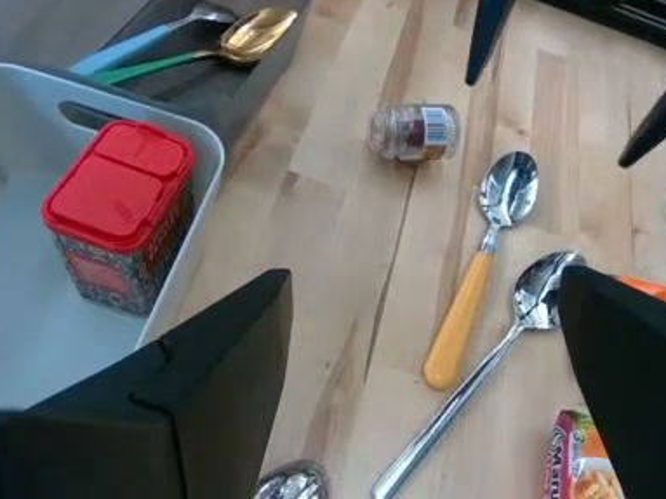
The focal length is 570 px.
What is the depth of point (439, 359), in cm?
32.9
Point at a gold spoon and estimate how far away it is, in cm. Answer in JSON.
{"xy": [254, 35], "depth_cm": 42.8}
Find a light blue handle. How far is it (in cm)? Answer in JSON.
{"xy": [122, 49], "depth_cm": 39.5}
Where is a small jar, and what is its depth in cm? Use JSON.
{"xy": [412, 127], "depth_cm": 39.4}
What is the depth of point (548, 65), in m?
0.538
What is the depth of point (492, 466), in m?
0.307
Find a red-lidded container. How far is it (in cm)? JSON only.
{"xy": [119, 204], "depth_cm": 24.9}
